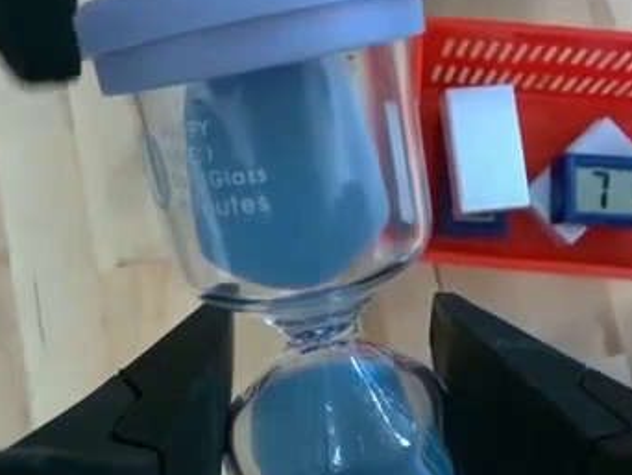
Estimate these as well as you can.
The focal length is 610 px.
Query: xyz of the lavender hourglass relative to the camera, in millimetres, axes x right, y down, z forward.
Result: (-1, -11, 65)
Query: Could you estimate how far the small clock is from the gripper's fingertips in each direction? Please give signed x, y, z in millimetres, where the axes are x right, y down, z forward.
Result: (150, -35, 183)
